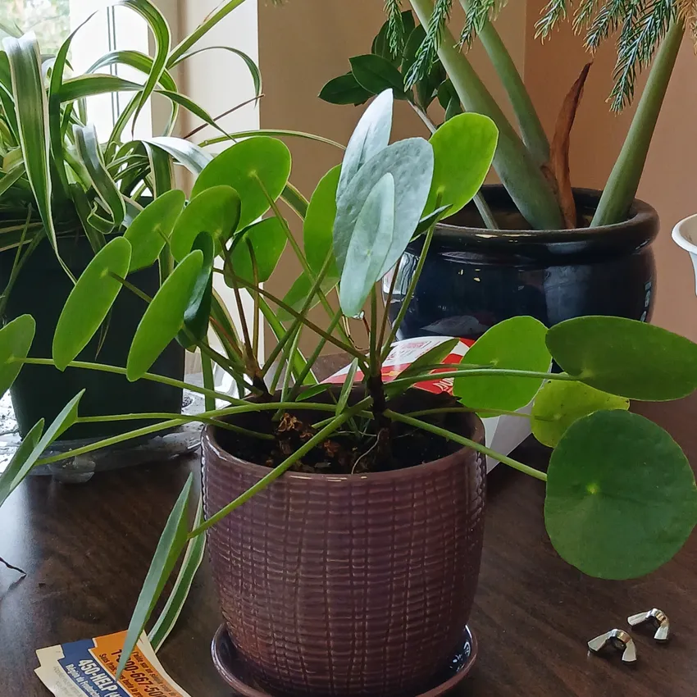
Width of the plant stem at <189, 419> please. (in cm) 0.3 cm
How do the pot rim at <343, 479> and the plant stem at <189, 419> compare in size? Which is bigger? the plant stem
distance camera the pot rim at <343, 479>
(in cm) 63.4 cm
Next: overall length of the black glazed ceramic pot at <526, 271>. (in cm) 22.0 cm
Estimate the brown ceramic pot at <348, 568>'s real width, not how big it looks in the image. (in cm) 13.4 cm
How far is it from the brown ceramic pot at <348, 568> over to the black glazed ceramic pot at <526, 271> in cm? 46.3 cm
